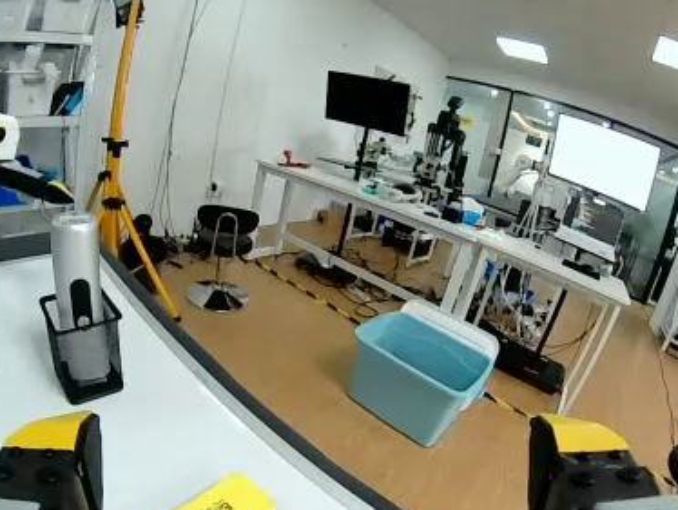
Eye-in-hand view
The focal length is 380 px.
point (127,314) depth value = 1.6 feet
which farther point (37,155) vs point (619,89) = Point (619,89)
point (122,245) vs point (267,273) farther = Point (267,273)
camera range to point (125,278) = 1.9 feet
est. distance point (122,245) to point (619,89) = 18.6 feet
